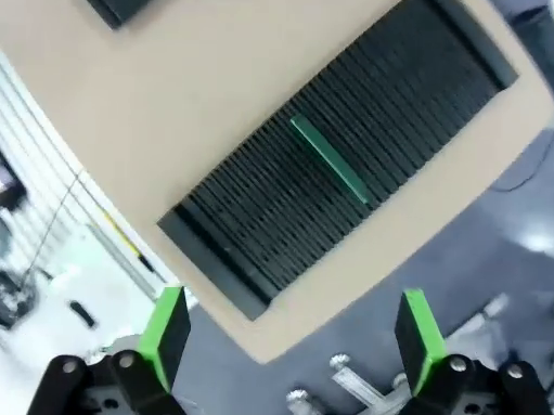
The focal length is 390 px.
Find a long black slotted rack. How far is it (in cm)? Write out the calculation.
Position in the image: (433, 81)
Edge pixels: (293, 96), (386, 200)
Span in pixels = √((386 − 293)² + (200 − 96)²) = 140 px
Physical span ≈ 17.5 cm
Depth = focal length × physical span ÷ span in pixels = 390 × 17.5 ÷ 140 = 48.8 cm
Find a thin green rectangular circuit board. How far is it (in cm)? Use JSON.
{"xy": [330, 163], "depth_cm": 46.0}
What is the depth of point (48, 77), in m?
0.485
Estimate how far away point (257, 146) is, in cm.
47.7
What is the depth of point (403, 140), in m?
0.474
